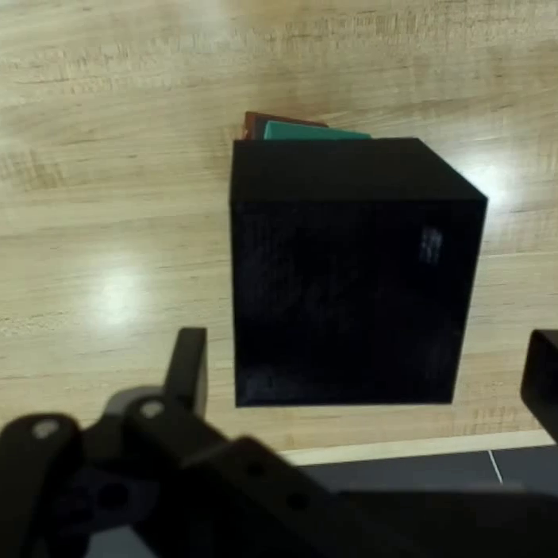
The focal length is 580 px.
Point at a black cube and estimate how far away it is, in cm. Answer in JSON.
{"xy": [344, 302], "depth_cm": 15.3}
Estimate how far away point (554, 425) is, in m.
0.15
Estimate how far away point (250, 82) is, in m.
0.33
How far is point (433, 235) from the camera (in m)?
0.14
